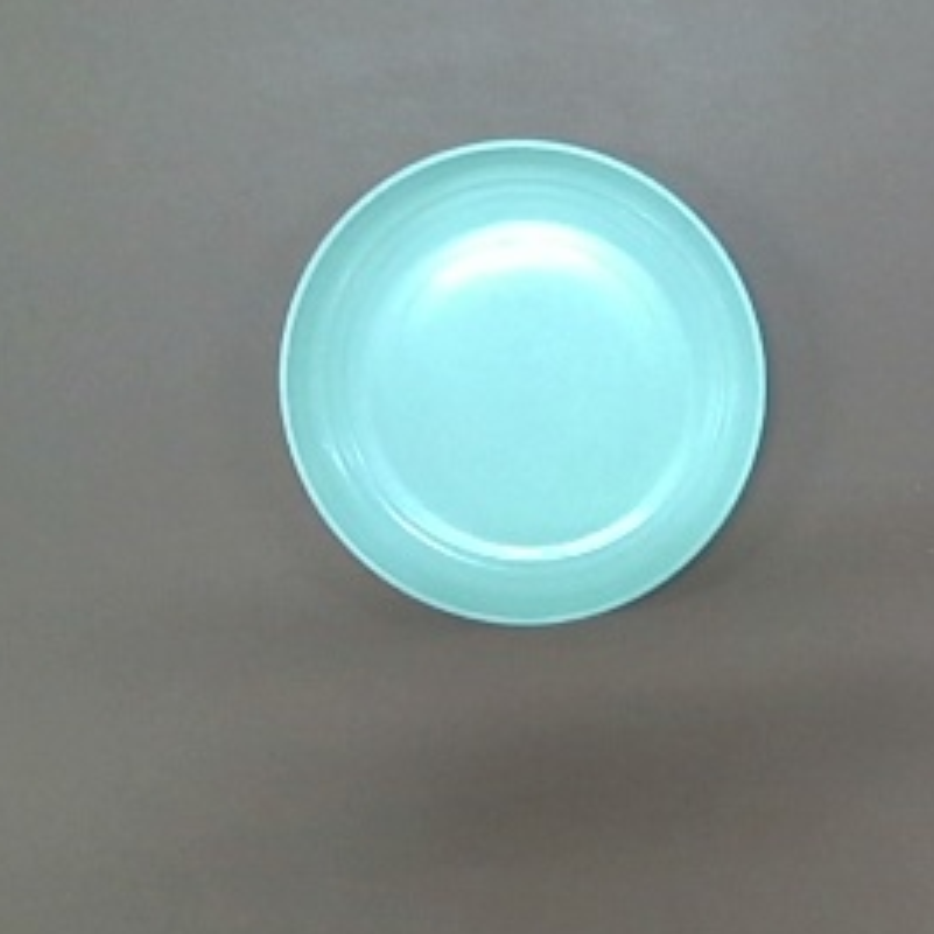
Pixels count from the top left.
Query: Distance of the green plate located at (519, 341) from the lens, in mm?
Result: 569 millimeters
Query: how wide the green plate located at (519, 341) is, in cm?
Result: 19.8 centimeters
